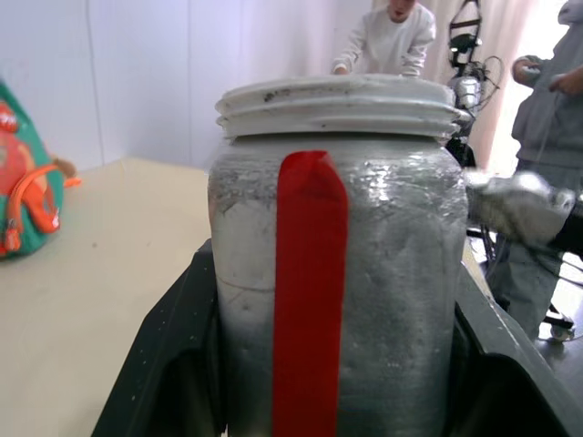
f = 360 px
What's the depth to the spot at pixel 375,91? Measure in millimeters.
~57 mm
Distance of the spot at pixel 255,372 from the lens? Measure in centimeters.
~6.1 cm
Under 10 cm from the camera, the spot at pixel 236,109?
yes
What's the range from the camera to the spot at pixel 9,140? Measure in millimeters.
~395 mm
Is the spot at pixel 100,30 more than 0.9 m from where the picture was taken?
no
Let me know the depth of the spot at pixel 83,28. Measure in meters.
~0.670 m
